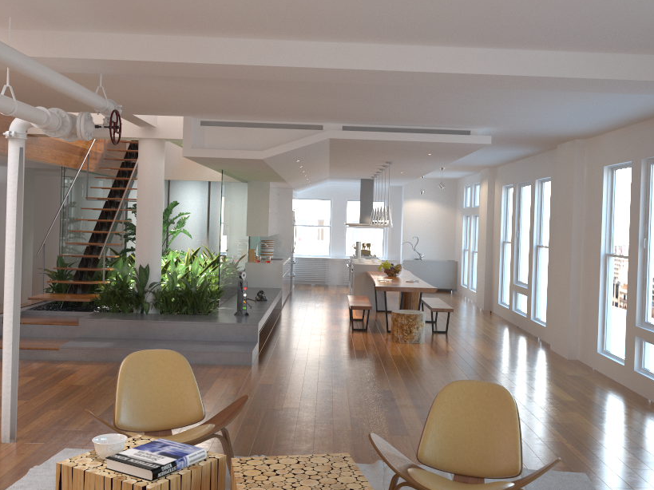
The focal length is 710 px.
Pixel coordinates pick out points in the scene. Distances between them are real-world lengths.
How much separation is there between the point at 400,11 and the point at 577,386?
4789 mm

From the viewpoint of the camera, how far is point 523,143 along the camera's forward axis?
9148mm

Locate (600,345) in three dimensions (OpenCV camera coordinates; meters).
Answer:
(3.12, 1.14, 8.02)

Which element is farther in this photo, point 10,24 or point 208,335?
point 208,335

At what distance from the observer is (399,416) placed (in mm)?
5933

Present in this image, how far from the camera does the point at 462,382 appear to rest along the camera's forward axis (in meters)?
4.01

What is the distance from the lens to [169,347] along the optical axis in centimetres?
792

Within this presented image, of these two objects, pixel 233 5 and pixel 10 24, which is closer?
pixel 233 5

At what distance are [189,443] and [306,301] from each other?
395 inches

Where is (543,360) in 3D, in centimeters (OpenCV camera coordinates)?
(263, 140, 856)

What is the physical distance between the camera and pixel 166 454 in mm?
3156

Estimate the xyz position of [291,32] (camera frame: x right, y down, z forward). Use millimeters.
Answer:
(-227, -1345, 4452)

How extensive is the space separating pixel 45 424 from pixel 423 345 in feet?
17.0

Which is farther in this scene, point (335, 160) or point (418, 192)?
point (418, 192)

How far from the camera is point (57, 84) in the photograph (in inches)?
171

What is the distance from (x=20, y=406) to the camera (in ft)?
19.5

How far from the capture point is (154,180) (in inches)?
354

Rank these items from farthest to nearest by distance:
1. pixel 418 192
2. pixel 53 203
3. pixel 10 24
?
1. pixel 418 192
2. pixel 53 203
3. pixel 10 24

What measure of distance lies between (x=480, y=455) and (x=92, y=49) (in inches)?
137

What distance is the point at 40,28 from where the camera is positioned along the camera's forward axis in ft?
15.1

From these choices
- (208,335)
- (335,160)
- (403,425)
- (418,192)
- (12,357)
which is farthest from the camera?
(418,192)

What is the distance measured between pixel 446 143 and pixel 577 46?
11.1 ft

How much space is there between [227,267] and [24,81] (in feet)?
16.4
